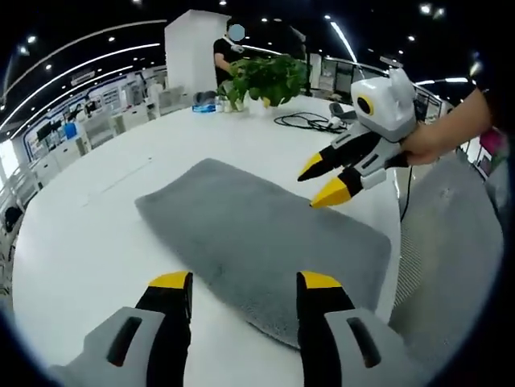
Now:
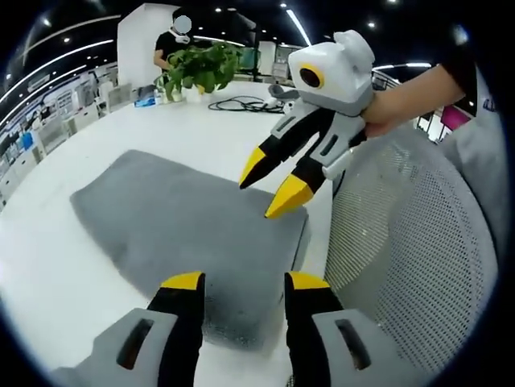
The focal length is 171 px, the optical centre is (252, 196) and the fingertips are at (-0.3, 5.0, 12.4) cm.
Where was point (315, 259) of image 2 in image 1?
[391, 277]
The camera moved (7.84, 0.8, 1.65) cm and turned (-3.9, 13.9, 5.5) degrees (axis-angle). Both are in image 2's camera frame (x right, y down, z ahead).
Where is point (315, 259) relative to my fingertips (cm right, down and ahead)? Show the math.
Same point in image 1: (391, 277)
Lens distortion: too large to triangulate
Depth by eye ~ 18.0 cm
Right of the camera ~ 7.4 cm
Down from the camera ~ 7.3 cm
Offset = (right, down, depth) - fingertips = (7.4, 7.3, 18.0) - (-0.3, 5.0, 12.4) = (7.7, 2.3, 5.6) cm
Between the fingers? no
